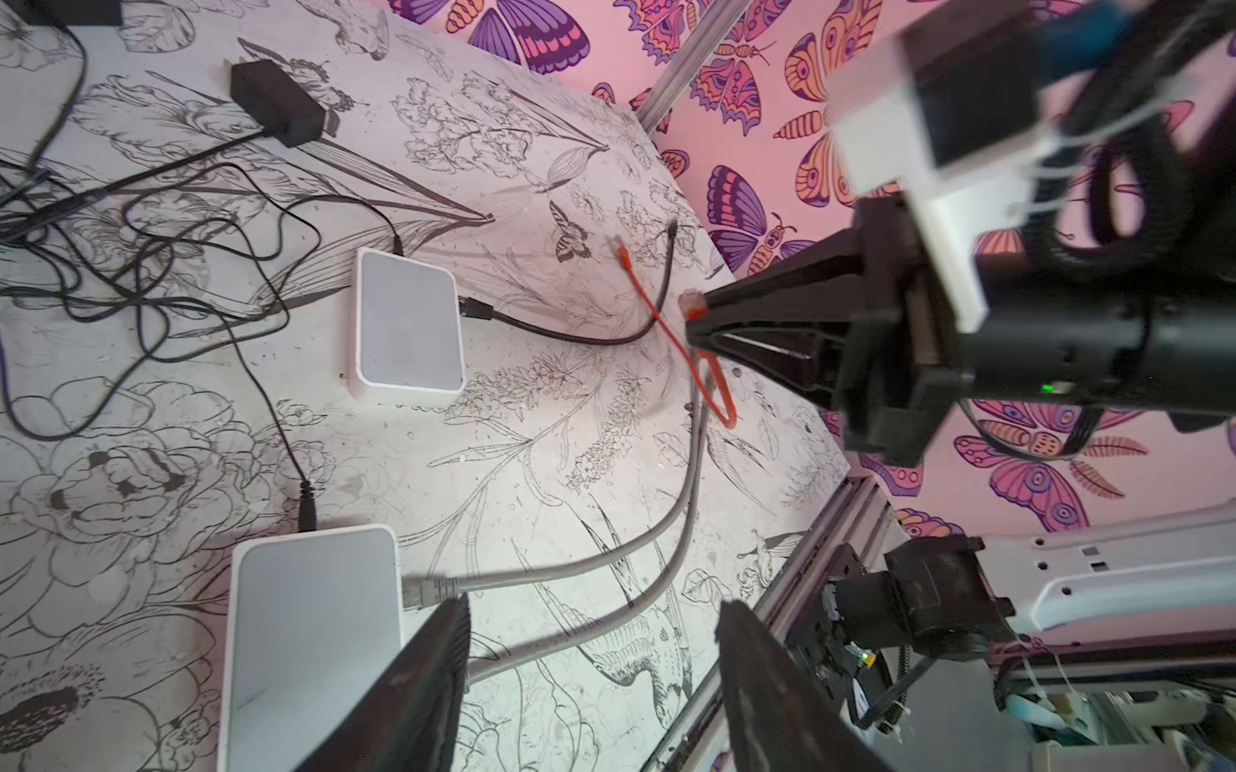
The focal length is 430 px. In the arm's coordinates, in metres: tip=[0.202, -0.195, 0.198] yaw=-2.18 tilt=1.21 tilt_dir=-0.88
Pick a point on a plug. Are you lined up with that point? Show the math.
Plug: pixel (694, 304)
Spot straight below the gripper: (370, 693)
Error right in the image: about 0.070 m
Error up in the image: about 0.144 m
Image right, in the arm's axes = (cos(yaw), sin(yaw)) = (cos(-2.18), sin(-2.18)) = (-0.572, -0.820)
Image up, in the arm's axes = (-sin(yaw), cos(yaw)) = (0.820, -0.572)
Move = error right * image right + error up * image up = 0.070 * (-0.572, -0.820) + 0.144 * (0.820, -0.572) = (0.078, -0.140) m
Goal = tip + move = (0.202, -0.195) + (0.078, -0.140) = (0.280, -0.335) m
Length of the move = sqrt(0.078^2 + (-0.140)^2) = 0.160 m
Lined up (within 0.02 m)? 0.160 >= 0.02, so no
